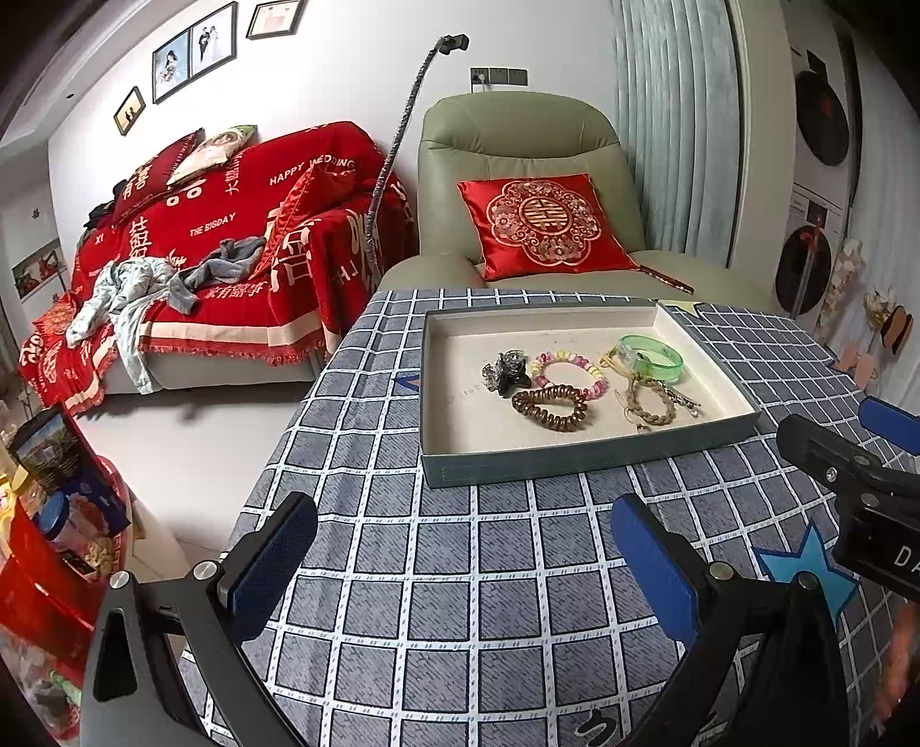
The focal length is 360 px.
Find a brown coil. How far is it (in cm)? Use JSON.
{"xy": [525, 403], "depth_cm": 28.0}
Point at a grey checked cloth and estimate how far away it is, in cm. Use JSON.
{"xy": [483, 616], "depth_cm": 16.9}
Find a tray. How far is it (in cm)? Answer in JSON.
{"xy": [474, 439], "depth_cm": 27.2}
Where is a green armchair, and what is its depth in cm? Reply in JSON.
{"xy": [503, 133], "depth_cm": 93.4}
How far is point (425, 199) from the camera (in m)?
1.018
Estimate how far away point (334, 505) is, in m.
0.233
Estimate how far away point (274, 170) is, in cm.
114.1
